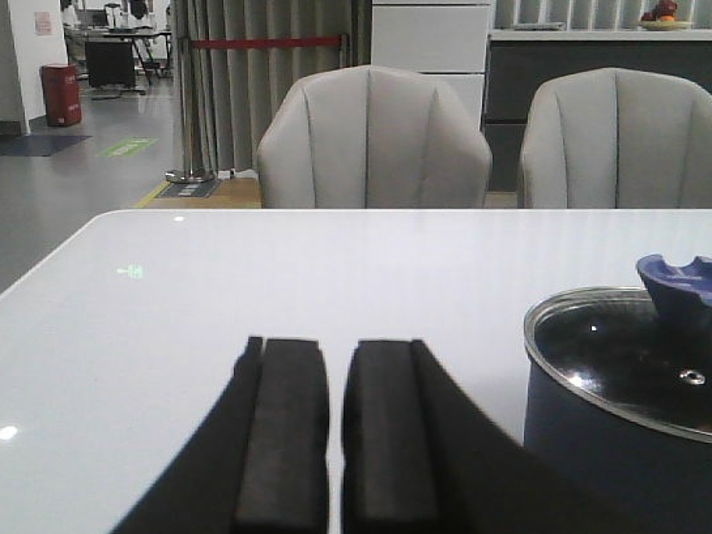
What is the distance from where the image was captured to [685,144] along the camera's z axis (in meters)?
1.321

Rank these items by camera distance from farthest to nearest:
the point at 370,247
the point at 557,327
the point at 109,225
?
1. the point at 109,225
2. the point at 370,247
3. the point at 557,327

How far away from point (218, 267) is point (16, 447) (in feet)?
1.063

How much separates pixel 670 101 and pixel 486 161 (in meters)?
0.411

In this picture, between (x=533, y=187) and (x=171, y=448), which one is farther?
(x=533, y=187)

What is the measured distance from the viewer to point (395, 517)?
8.0 centimetres

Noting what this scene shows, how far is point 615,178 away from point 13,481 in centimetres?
127.7

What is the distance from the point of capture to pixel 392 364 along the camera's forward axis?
106mm

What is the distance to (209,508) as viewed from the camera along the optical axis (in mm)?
72

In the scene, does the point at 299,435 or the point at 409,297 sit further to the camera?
the point at 409,297

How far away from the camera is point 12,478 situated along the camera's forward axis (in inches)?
15.74

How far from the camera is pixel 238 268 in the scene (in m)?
0.718

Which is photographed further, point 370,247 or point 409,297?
point 370,247

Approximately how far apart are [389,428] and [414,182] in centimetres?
129.2

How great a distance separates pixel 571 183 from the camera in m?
1.345

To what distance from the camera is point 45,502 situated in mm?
382

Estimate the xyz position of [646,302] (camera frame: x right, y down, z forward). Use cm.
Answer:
(18.4, 2.2, 41.6)

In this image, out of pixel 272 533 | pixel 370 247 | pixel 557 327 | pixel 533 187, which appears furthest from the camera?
pixel 533 187

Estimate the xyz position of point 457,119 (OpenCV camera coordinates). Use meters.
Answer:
(0.210, -0.304, 1.311)

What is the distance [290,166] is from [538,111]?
0.521 metres

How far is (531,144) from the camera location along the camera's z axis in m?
1.279

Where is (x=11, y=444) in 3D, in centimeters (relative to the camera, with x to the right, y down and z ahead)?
(-22.9, 11.8, 43.0)
